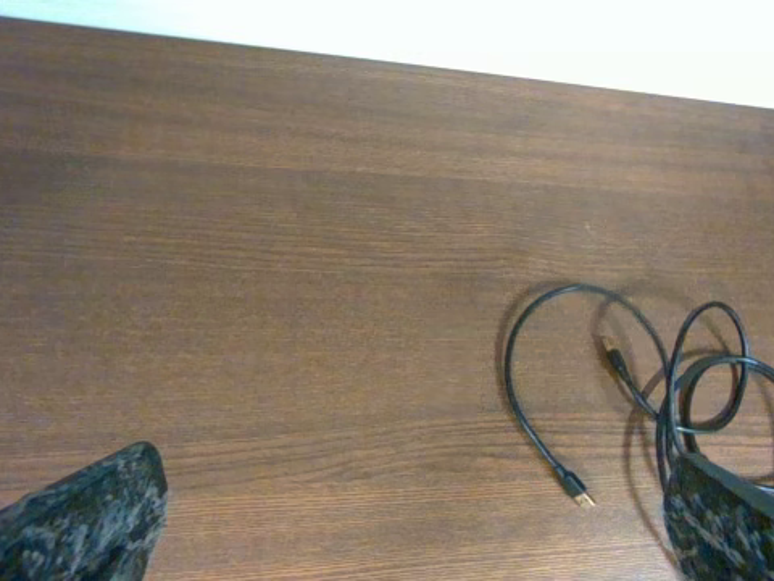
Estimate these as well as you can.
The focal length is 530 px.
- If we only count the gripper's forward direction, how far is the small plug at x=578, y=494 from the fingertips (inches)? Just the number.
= 9.2
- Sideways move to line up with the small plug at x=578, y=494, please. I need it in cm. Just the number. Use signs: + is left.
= -12.2
